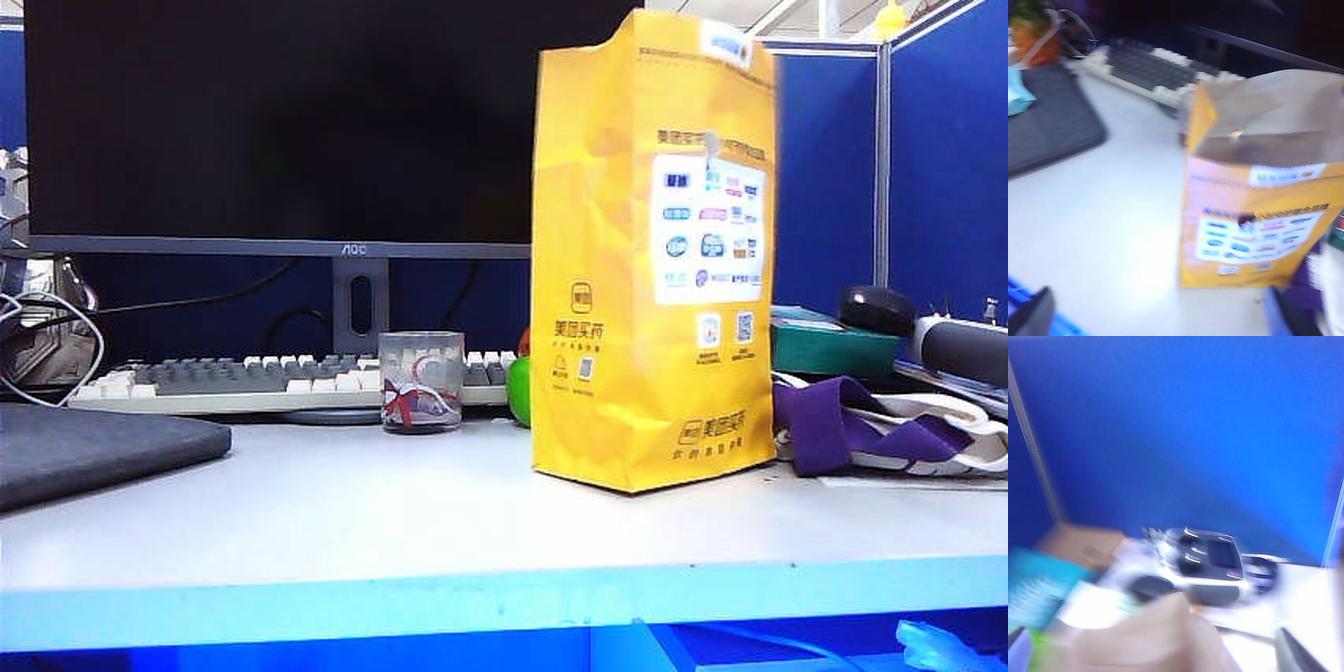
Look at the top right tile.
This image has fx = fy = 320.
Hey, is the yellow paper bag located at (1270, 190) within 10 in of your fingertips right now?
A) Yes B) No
A
